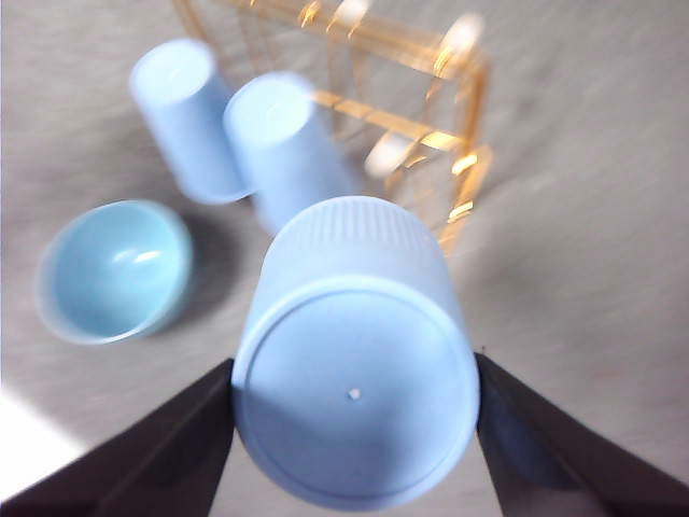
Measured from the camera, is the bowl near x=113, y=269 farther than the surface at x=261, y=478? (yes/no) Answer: Yes.
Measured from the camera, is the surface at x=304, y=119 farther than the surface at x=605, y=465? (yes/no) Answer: Yes.
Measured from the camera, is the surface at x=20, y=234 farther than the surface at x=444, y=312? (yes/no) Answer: Yes.
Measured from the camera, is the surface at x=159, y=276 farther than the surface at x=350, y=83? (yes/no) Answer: No.
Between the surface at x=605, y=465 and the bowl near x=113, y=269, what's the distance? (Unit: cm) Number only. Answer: 44.6
